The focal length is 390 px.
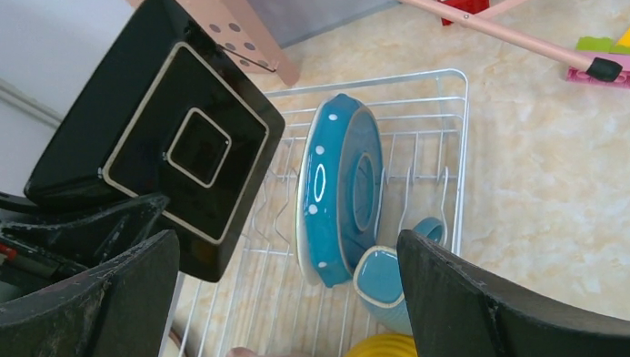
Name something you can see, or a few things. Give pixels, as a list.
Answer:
- dish rack (388, 82)

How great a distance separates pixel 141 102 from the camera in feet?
1.022

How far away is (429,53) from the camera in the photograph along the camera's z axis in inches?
22.60

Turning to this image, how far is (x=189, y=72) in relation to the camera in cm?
34.6

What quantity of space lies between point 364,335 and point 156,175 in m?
0.290

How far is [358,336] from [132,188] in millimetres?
298

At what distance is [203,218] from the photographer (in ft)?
1.202

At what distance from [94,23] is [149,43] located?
47.6 centimetres

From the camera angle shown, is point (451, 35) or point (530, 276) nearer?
point (530, 276)

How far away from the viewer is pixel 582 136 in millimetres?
442

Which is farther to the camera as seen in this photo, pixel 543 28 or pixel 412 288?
pixel 543 28

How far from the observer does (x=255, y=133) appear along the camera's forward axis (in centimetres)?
41.5

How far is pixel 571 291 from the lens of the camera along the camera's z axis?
388mm

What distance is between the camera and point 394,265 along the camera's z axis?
1.114 ft

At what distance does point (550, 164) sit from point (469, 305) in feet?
1.387

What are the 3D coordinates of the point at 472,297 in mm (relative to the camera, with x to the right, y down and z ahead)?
(35, 26, 89)

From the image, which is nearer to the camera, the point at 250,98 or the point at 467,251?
the point at 250,98

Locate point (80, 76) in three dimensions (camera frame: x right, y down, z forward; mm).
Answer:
(-491, -214, 799)
